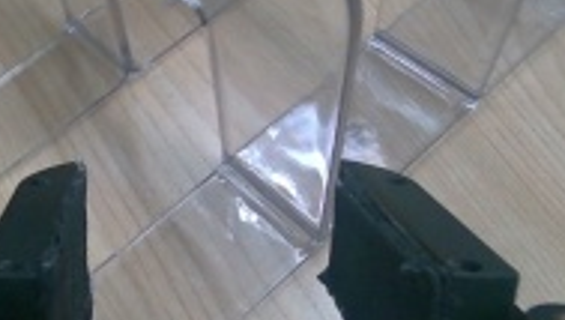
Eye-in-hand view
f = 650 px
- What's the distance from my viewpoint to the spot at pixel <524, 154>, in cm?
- 24.3 centimeters.
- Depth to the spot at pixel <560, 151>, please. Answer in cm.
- 24.4 centimeters.
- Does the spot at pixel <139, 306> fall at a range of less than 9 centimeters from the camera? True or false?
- False.
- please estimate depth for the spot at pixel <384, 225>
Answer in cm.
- 8.7 centimeters.
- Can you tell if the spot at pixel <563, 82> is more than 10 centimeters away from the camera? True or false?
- True.
